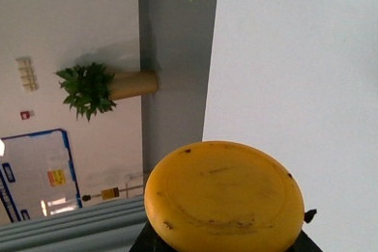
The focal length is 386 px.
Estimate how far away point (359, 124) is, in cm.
25.7
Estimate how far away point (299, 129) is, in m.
0.328
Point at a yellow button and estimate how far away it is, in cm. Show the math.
Location: (224, 202)
Endpoints: (144, 203), (303, 203)
Apparent size = 303 - 144 = 159 px
Physical size ~ 3.4 cm
Depth = focal length * physical size / apparent size = 386 * 3.4 / 159 = 8.3 cm
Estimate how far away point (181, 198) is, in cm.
8.0
